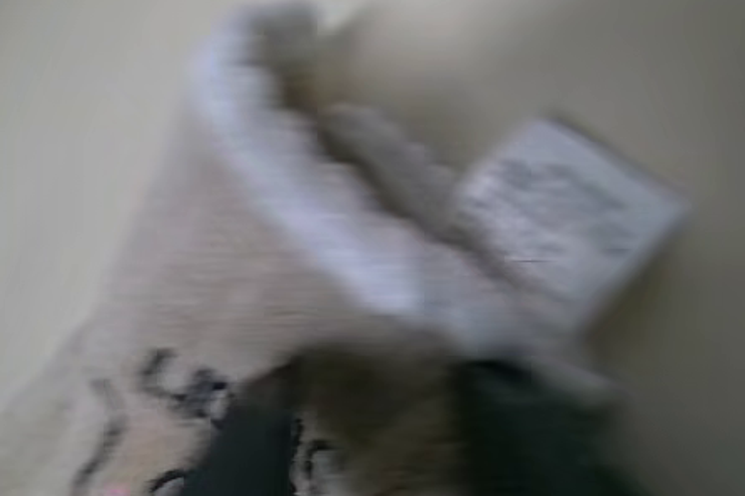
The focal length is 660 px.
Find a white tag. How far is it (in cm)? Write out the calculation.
Pixel: (548, 204)
Opposite edges: (508, 270), (614, 156)
Size in pixels = √((614 - 508)² + (270 - 156)²) = 156 px
Physical size ≈ 2.1 cm
Depth = focal length · physical size / size in pixels = 660 · 2.1 / 156 = 8.9 cm
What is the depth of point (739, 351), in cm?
7.7
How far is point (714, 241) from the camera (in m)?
0.081
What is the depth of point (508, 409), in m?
0.077
